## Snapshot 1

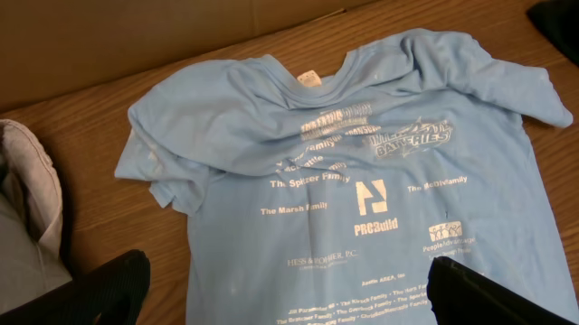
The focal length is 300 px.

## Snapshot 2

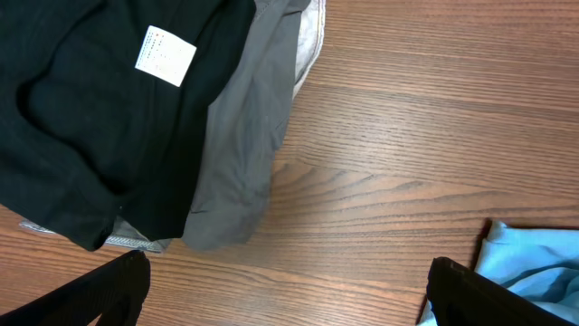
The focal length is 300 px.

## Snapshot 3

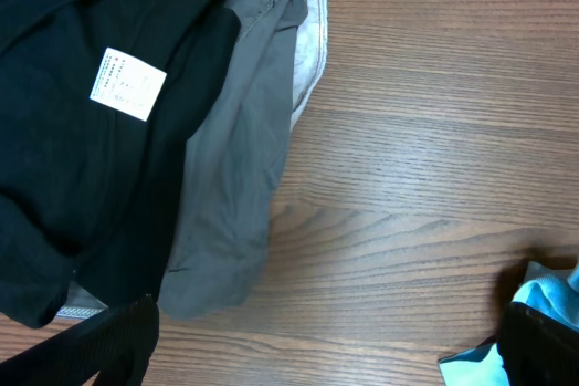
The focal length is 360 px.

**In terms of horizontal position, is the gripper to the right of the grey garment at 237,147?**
yes

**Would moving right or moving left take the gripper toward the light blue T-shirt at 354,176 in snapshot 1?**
right

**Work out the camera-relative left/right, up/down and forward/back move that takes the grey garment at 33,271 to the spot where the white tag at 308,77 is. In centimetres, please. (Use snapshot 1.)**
right by 24.3cm, up by 20.0cm and forward by 11.9cm

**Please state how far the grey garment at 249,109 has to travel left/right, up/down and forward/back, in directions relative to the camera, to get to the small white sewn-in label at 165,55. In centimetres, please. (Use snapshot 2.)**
left by 4.1cm, up by 2.0cm and back by 6.3cm

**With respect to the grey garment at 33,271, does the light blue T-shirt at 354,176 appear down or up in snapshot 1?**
up

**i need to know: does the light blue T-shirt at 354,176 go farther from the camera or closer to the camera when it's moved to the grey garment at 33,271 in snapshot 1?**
closer

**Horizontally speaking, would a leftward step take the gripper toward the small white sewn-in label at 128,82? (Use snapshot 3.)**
yes

